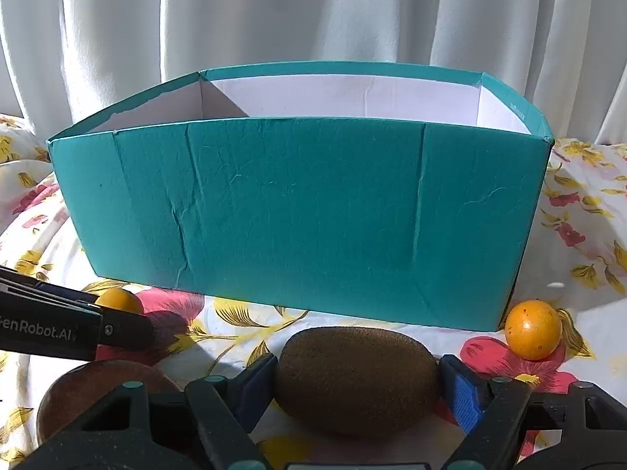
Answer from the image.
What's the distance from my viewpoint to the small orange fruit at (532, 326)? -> 16.3 cm, roughly.
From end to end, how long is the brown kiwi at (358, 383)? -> Somewhere around 5.7 cm.
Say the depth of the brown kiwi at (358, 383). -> Roughly 11.7 cm from the viewpoint.
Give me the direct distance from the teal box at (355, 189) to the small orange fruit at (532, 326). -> Somewhere around 10.5 cm.
